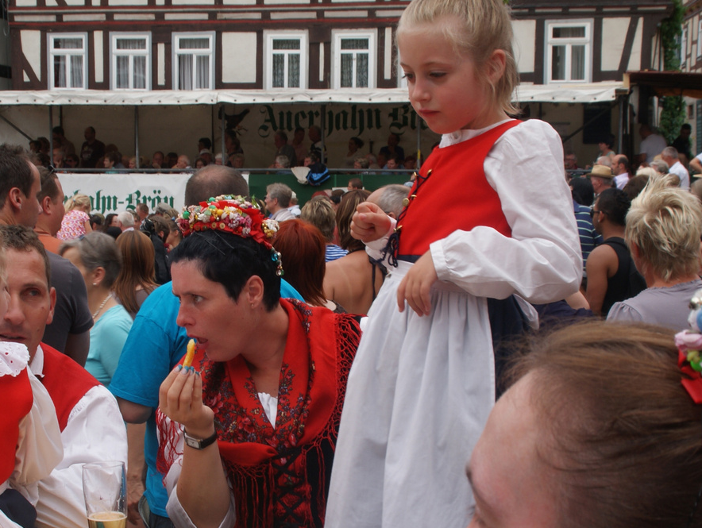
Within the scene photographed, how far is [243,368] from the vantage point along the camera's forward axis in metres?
2.59

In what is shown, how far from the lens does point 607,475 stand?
997 millimetres

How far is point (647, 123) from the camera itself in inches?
658

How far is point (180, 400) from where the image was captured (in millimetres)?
2198

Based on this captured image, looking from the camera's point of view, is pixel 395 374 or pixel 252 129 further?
pixel 252 129

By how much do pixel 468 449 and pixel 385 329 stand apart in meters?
0.36

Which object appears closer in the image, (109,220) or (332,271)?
(332,271)

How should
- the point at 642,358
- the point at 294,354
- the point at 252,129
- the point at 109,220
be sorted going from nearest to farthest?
the point at 642,358
the point at 294,354
the point at 109,220
the point at 252,129

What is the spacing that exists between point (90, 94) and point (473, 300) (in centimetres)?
1732

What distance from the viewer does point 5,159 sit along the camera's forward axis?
156 inches

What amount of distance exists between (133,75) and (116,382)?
58.4ft

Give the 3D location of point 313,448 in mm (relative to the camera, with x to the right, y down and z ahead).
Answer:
(-103, 506, 2452)

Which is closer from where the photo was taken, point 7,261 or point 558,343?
point 558,343

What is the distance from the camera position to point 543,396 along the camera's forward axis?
108cm

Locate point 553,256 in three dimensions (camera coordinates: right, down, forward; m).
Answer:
(0.44, -0.02, 1.94)

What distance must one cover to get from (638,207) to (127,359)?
2273mm

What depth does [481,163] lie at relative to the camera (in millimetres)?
2078

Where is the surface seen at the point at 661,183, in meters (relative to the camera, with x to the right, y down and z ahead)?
(1.47, -0.38, 4.28)

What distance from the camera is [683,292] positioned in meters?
3.71

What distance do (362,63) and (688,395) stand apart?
731 inches

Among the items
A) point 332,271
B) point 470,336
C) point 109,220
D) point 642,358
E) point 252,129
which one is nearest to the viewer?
point 642,358

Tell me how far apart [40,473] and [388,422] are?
87 cm

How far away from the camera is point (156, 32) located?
19367 mm
